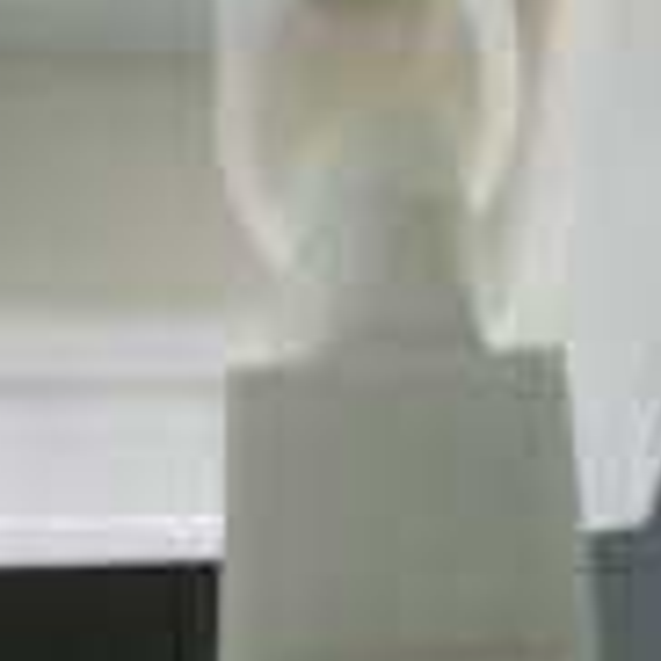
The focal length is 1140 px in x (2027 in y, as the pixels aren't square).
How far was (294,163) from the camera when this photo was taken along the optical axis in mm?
125

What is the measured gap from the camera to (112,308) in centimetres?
13.9

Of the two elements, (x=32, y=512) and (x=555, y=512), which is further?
(x=32, y=512)

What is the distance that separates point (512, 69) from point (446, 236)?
2.6cm

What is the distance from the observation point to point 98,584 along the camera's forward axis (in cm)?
20.9

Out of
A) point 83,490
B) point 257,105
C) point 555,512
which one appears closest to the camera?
point 555,512

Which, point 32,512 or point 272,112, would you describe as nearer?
point 272,112

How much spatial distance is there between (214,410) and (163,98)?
25 millimetres

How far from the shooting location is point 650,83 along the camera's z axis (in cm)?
12.6

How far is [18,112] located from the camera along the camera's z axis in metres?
0.149

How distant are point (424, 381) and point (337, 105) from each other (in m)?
0.052

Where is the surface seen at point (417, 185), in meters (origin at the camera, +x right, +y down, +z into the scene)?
(0.008, -0.007, 0.101)

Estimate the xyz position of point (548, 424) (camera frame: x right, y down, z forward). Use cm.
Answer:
(1.7, 0.4, 8.8)

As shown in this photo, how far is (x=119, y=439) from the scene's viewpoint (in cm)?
14.5

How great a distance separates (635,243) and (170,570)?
0.101m

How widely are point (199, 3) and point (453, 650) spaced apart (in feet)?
0.274

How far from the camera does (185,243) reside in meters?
0.143

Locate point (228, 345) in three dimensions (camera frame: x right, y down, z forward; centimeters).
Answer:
(-1.3, 0.1, 14.2)

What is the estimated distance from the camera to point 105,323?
139 millimetres

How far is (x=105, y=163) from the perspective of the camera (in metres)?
0.147

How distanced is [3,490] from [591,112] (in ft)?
0.252

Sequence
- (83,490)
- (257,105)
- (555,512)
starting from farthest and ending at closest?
1. (83,490)
2. (257,105)
3. (555,512)

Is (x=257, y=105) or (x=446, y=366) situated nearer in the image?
(x=446, y=366)
